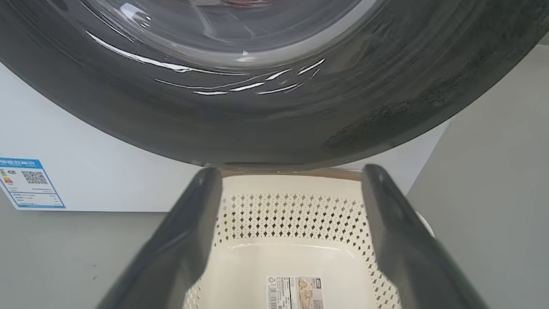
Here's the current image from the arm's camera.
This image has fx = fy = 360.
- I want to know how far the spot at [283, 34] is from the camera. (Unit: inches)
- 15.0in
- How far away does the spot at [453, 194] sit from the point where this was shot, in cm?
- 69.9cm
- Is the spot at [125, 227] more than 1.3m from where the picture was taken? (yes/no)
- no
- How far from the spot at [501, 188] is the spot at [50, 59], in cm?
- 81.1cm
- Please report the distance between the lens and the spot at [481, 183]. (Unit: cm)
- 73.0cm
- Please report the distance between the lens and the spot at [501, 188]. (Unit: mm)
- 723mm
